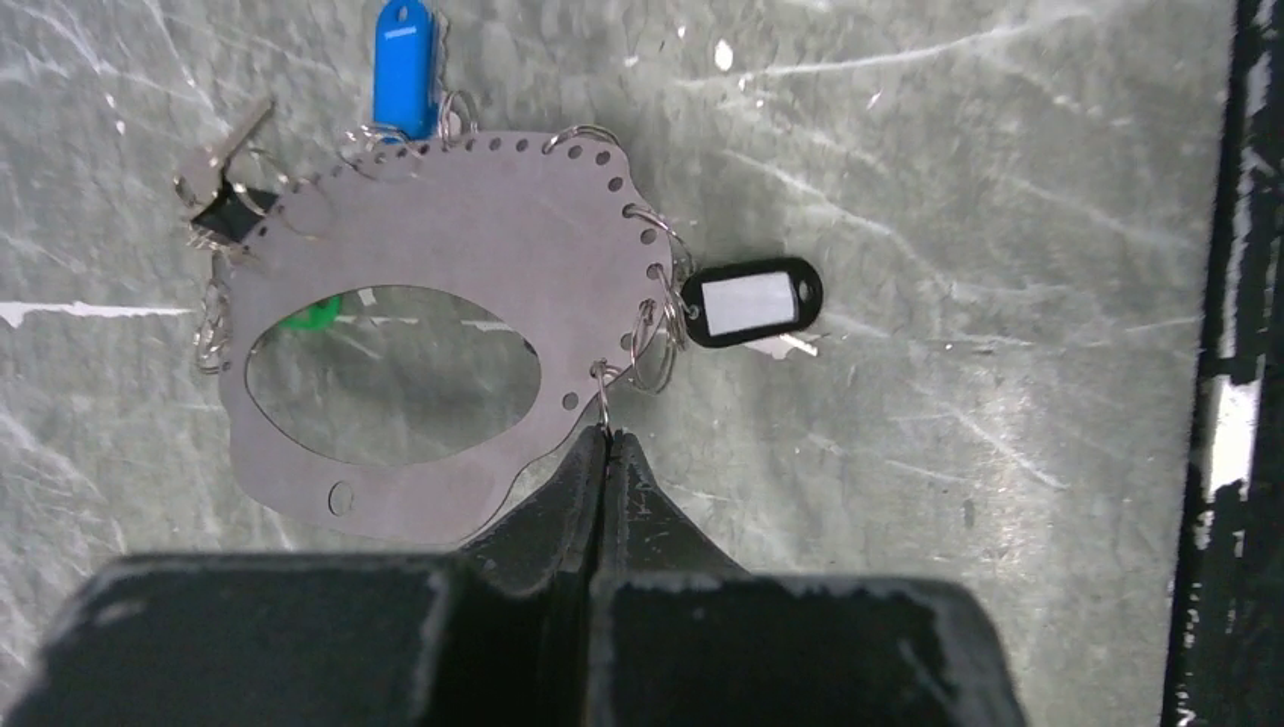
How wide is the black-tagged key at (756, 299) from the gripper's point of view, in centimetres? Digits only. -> 2.2
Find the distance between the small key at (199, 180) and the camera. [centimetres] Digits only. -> 23.0
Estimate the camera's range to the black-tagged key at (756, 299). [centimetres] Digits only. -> 18.3
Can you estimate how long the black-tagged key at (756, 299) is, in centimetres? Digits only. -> 4.1
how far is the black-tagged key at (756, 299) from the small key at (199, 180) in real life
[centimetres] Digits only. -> 20.1
